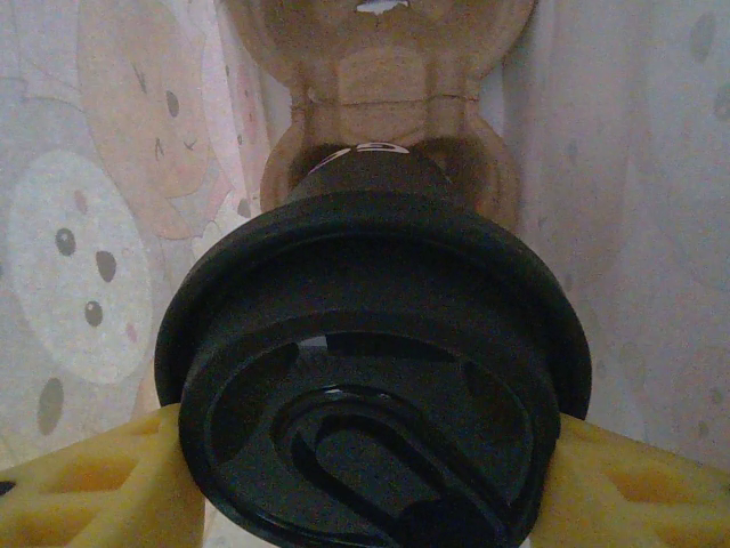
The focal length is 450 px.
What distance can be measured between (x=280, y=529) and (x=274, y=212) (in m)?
0.063

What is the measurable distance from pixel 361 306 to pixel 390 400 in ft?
0.063

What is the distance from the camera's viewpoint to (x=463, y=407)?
0.075m

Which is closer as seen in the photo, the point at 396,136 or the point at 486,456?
the point at 486,456

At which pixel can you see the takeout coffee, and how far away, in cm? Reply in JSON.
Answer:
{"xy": [378, 285], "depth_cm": 6.9}

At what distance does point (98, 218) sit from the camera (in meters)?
0.236

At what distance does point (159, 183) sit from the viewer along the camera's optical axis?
0.738 feet

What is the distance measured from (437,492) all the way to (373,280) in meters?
0.043

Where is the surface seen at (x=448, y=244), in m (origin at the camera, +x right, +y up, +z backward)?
(0.014, 0.005, -0.075)

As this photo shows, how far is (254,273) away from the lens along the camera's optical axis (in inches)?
3.09

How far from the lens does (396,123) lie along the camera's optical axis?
0.547ft

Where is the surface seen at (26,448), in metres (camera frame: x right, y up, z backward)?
(-0.231, -0.119, -0.305)

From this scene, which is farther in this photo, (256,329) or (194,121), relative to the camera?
(194,121)

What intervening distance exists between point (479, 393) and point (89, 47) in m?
0.224

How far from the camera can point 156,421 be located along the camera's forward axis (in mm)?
83

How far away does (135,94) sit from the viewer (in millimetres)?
206

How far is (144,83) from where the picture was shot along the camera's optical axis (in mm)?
204

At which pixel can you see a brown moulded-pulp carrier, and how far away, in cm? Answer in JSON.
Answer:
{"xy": [387, 90], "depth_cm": 16.1}
